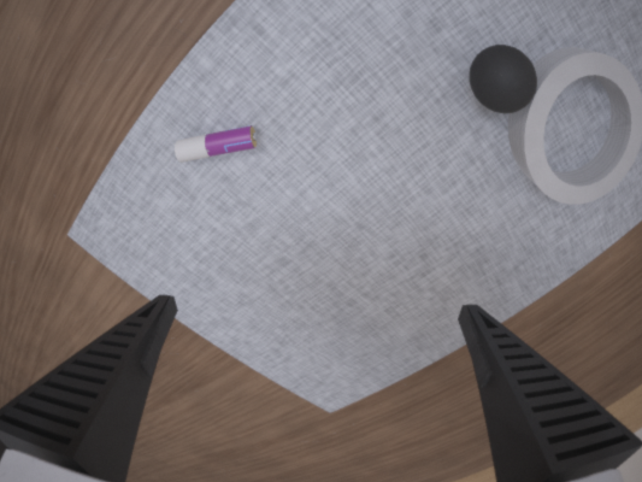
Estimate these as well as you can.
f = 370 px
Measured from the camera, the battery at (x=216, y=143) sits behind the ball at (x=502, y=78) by 0.05 m.
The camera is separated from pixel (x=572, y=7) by 0.16 m.
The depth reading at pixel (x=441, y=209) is 0.25 m.
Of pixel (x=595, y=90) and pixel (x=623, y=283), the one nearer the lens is pixel (x=595, y=90).
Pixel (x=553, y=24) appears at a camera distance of 0.17 m.
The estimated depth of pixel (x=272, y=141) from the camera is 0.22 m.
